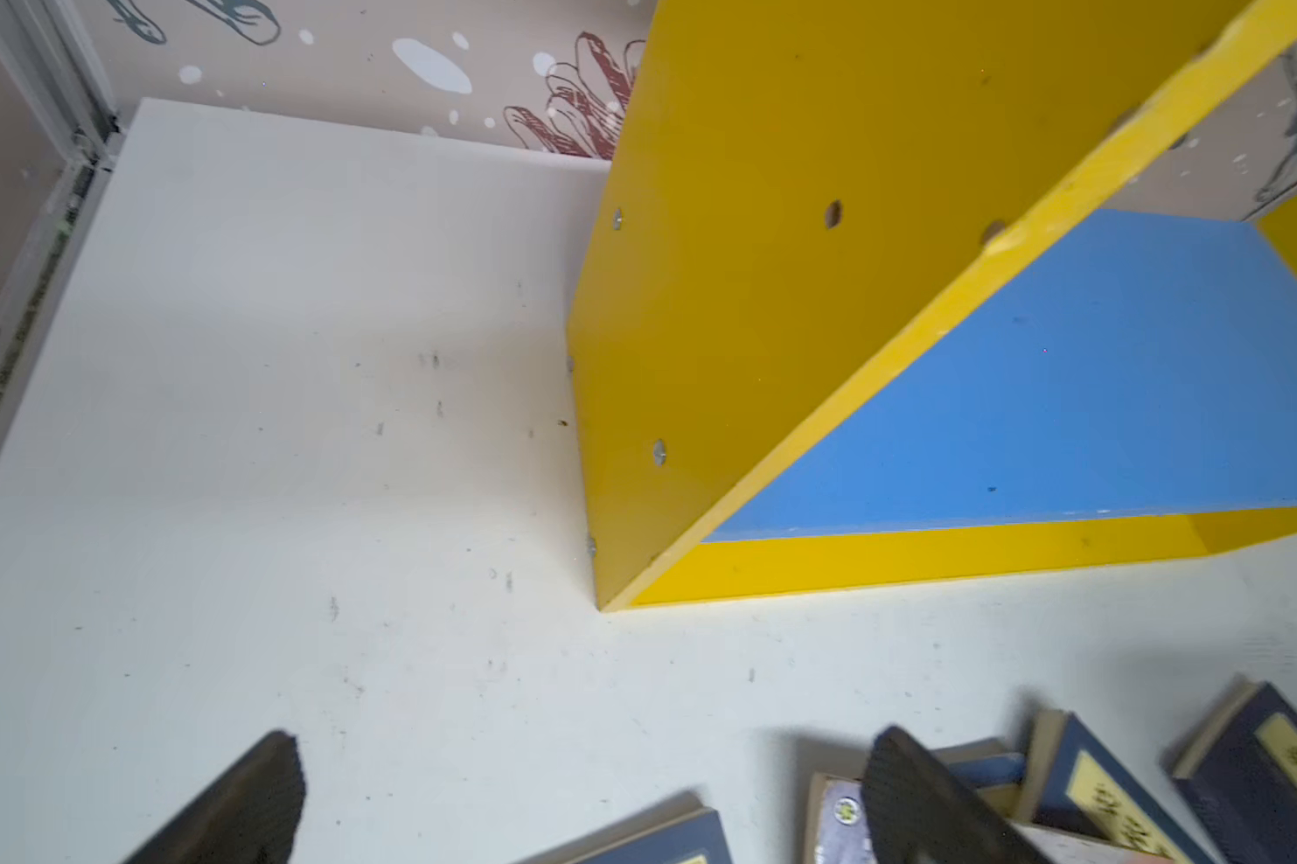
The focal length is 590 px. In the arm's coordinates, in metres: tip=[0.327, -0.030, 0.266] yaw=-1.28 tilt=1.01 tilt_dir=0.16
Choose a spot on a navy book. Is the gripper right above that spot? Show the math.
Navy book: pixel (1084, 795)
Going straight down, the gripper lands at: (477, 785)
Gap right in the image ≈ 0.352 m
Gap up in the image ≈ -0.007 m
Image right, in the arm's axes = (cos(yaw), sin(yaw)) = (cos(-1.28), sin(-1.28)) = (0.287, -0.958)
Image up, in the arm's axes = (-sin(yaw), cos(yaw)) = (0.958, 0.287)
Move = gap right × image right + gap up × image up = 0.352 × (0.287, -0.958) + (-0.007) × (0.958, 0.287) = (0.094, -0.339) m
Target = tip + move = (0.327, -0.030) + (0.094, -0.339) = (0.421, -0.369) m
Distance to move = √(0.094² + (-0.339)²) = 0.352 m
Lined up (within 0.02 m)? 0.352 ≥ 0.02, so no
